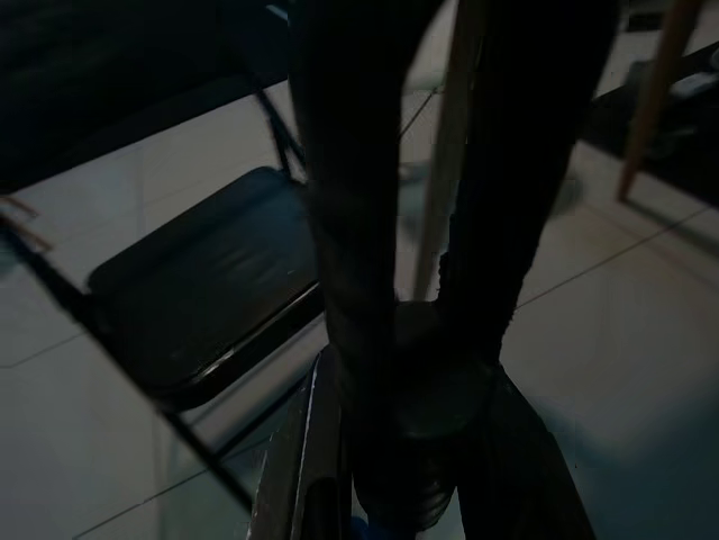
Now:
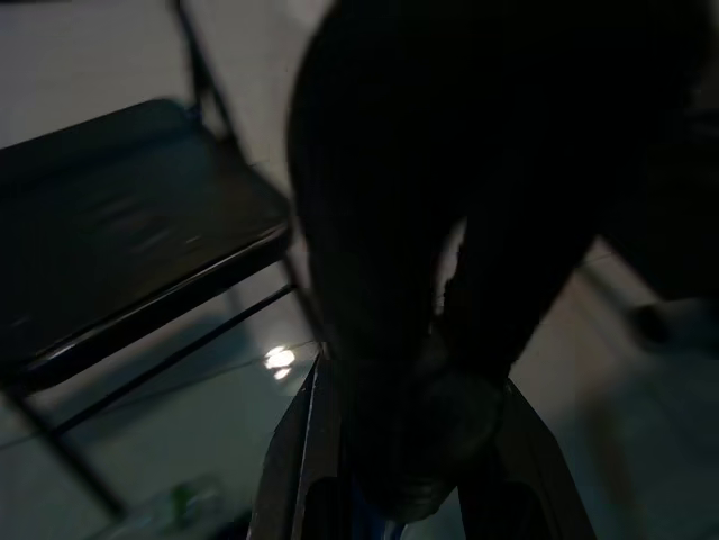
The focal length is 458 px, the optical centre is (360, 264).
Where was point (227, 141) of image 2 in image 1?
hidden
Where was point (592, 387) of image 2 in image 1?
out of view
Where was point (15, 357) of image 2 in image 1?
[177, 379]
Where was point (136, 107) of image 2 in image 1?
[238, 177]
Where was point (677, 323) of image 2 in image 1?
out of view
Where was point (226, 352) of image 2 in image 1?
hidden
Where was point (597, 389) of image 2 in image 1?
out of view
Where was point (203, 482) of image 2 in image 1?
hidden
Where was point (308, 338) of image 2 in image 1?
hidden
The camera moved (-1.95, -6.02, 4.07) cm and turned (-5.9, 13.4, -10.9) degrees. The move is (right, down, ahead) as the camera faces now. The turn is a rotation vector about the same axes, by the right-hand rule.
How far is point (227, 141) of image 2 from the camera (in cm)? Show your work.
Same point in image 1: hidden, so can't triangulate
Depth by eye ≈ 70.9 cm
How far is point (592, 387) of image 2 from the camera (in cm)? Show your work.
Same point in image 1: out of view, so can't triangulate
Depth by eye ≈ 85.3 cm
